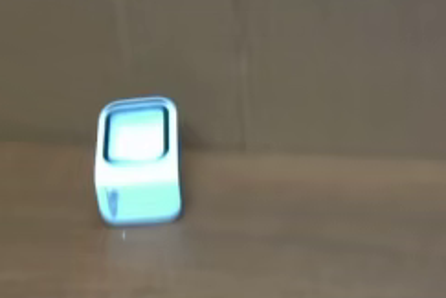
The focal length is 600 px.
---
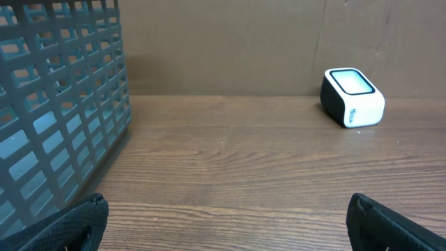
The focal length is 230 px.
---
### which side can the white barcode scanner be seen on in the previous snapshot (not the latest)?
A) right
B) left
B)

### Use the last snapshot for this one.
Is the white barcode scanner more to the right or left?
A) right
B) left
A)

